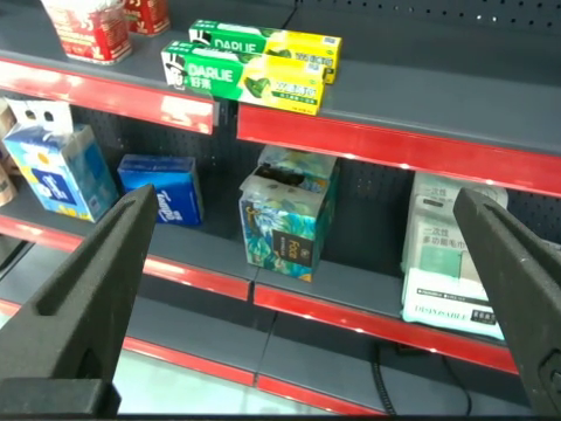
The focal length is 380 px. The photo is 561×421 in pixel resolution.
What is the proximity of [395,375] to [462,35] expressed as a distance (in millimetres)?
757

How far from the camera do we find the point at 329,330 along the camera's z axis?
39.38 inches

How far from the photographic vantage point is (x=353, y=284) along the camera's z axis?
2.358 ft

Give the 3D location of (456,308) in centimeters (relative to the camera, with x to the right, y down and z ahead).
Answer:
(29.7, 16.6, 64.9)

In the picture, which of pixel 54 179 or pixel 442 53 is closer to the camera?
pixel 442 53

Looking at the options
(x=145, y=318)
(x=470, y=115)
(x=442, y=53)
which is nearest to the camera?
(x=470, y=115)

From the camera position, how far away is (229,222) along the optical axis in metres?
0.808

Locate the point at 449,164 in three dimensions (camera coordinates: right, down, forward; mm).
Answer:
(178, -48, 406)

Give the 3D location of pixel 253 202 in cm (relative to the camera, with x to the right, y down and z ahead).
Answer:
(-4.4, -1.1, 60.6)

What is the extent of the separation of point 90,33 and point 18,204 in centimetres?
53.3

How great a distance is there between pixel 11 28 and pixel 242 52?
0.363 m

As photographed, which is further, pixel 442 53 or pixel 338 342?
pixel 338 342

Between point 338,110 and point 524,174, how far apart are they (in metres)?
0.202

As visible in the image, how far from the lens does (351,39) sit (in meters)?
0.546

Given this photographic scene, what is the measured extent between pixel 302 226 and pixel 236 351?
1.648 ft

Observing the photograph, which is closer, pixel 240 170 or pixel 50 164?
pixel 50 164

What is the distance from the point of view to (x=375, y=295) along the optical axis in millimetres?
702

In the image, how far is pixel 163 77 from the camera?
0.451m

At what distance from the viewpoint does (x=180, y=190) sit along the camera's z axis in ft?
2.372

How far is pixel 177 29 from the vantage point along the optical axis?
21.78 inches

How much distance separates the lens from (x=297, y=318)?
1.017 m

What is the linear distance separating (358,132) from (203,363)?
759 millimetres

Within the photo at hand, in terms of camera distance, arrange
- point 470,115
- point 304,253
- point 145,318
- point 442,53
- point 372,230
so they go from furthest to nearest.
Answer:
point 145,318 → point 372,230 → point 304,253 → point 442,53 → point 470,115
